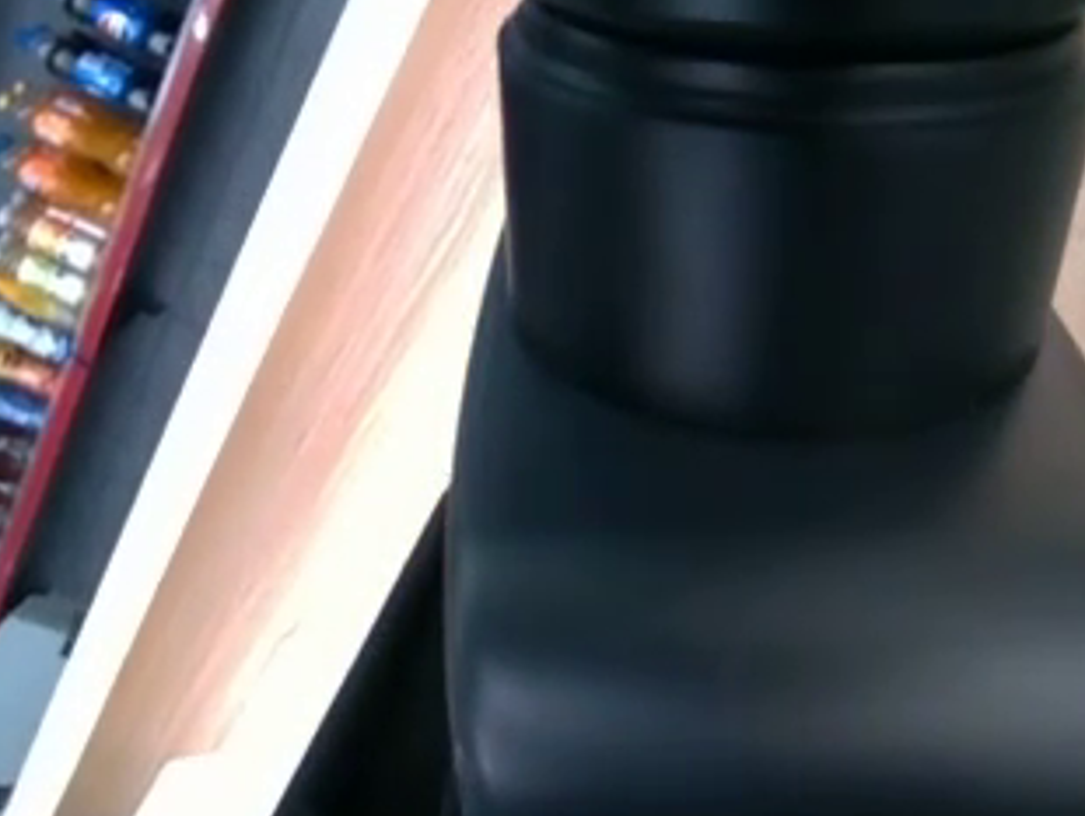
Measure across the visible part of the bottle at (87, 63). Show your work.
True span ~ 22.1 cm
Opposite edges: (25, 29), (153, 100)
Apparent span = sqrt((153 - 25)**2 + (100 - 29)**2) = 146 px
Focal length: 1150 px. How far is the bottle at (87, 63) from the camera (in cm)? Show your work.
Depth = focal length * true span / apparent span = 1150 * 22.1 / 146 = 174.1 cm
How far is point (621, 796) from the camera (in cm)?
5.9
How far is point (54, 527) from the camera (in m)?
2.247
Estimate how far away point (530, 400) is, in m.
0.068
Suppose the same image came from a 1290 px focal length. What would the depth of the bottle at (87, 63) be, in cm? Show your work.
Depth = focal length * true span / apparent span = 1290 * 22.1 / 146 = 195.3 cm
